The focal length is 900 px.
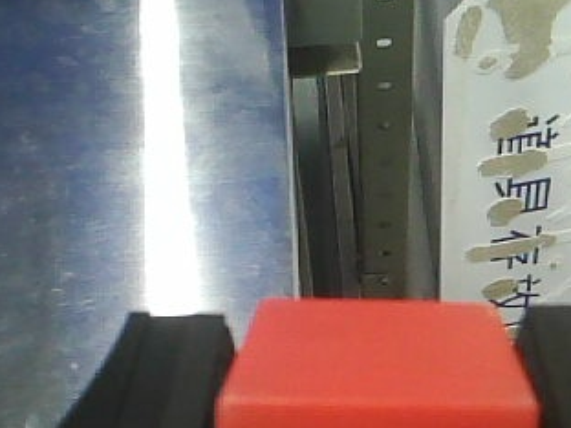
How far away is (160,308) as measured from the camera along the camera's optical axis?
0.368 meters

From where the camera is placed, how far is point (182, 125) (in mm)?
430

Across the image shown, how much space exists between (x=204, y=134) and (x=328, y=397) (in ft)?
1.122

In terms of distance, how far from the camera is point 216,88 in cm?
44.4

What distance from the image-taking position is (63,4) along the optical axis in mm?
496

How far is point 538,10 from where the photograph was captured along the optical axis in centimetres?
77.5

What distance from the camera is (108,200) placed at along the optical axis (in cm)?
40.5

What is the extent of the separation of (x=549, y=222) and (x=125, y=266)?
0.702 metres

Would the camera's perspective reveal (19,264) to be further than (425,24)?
No

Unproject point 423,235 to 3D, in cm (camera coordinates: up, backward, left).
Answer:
(-2.5, -107.0, -16.3)

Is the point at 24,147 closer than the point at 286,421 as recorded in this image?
No

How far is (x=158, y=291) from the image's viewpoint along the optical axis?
0.373 meters

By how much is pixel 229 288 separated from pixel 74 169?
0.100m

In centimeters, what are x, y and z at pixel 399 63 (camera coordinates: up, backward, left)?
(12.7, -74.9, -9.5)

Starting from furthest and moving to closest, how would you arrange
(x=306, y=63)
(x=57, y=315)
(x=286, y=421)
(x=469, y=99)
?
(x=469, y=99) > (x=306, y=63) > (x=57, y=315) > (x=286, y=421)

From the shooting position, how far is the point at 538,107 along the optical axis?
85.9 cm

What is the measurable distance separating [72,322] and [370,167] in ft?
1.660

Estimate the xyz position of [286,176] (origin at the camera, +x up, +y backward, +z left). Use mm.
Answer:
(17, -404, 0)

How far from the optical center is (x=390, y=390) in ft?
0.297

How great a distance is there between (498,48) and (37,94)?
0.475 m

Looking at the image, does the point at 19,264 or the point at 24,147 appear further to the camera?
the point at 24,147

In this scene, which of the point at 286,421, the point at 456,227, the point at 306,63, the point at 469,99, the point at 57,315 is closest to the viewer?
the point at 286,421

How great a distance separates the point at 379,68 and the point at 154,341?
0.667 m
